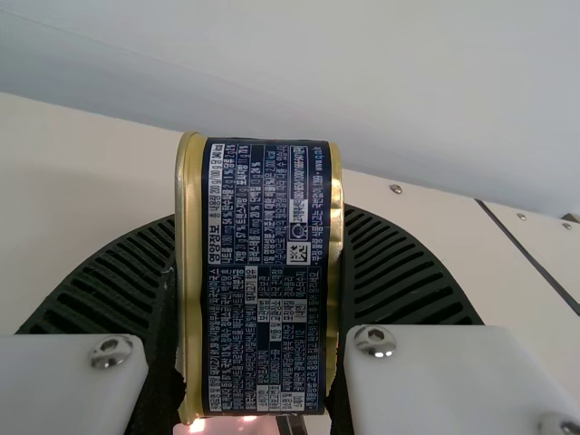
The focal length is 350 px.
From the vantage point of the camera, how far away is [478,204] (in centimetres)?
45.0

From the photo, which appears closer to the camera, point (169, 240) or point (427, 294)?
point (427, 294)

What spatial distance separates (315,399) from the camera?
0.105m

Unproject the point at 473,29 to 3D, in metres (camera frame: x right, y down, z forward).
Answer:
(0.178, -0.177, 0.339)

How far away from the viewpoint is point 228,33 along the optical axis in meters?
0.283

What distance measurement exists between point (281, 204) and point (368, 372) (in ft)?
0.168

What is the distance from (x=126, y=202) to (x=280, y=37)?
0.622 feet

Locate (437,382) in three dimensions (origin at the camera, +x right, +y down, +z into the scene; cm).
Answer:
(2.5, 2.9, 5.9)

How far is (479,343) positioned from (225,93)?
30.0 cm

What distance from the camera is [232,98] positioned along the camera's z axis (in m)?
0.324

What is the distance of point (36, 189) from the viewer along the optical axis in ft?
0.633

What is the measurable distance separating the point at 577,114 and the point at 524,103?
9.5cm

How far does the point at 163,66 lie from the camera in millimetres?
286

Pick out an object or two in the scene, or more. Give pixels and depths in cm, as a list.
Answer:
- can [265, 273]: 10.0 cm

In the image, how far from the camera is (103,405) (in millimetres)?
55

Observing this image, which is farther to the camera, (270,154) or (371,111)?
(371,111)

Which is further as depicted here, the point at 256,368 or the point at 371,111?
the point at 371,111

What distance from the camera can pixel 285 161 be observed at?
100mm
